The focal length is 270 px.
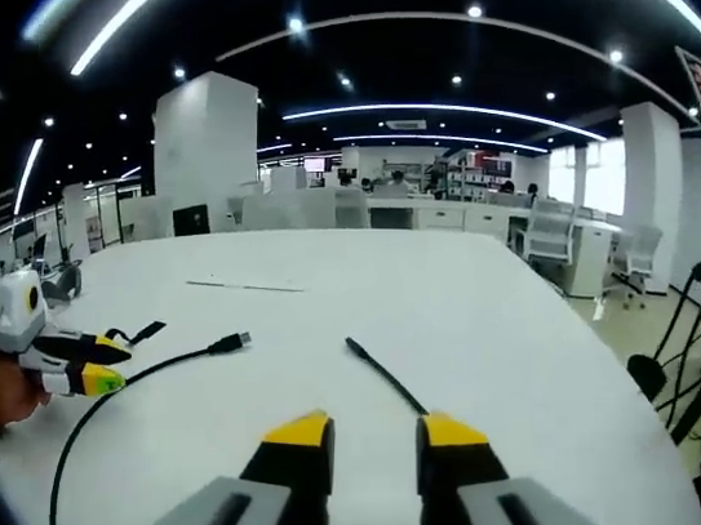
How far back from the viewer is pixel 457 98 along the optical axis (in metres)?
4.04

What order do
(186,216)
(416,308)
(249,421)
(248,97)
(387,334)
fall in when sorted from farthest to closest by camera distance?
(248,97) > (186,216) > (416,308) > (387,334) > (249,421)

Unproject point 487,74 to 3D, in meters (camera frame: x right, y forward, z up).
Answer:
(1.918, 2.922, 2.857)

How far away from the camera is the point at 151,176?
9.242 feet

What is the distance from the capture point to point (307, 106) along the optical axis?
465.2 cm

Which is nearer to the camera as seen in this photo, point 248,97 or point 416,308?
point 416,308

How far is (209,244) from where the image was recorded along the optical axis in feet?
3.15

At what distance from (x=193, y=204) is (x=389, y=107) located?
386.5cm

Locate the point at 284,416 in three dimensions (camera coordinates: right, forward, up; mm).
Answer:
(-56, 190, -123)

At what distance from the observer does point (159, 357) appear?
260 millimetres

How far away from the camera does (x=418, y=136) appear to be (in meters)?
5.29

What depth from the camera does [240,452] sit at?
0.496ft

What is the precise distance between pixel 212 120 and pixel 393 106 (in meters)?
3.33

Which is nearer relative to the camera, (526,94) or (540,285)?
(540,285)

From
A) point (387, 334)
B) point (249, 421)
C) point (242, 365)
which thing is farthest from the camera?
point (387, 334)

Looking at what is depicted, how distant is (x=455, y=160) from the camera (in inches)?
209.22

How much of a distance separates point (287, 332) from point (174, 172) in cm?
333.2

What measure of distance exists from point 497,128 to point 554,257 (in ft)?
15.60

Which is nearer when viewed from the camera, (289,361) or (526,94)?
(289,361)

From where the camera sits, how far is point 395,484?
0.13 meters

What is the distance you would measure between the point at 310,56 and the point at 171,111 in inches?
75.21

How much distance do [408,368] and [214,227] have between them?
120.28 inches

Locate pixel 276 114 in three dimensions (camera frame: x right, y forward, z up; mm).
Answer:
(-1530, 4801, 3029)
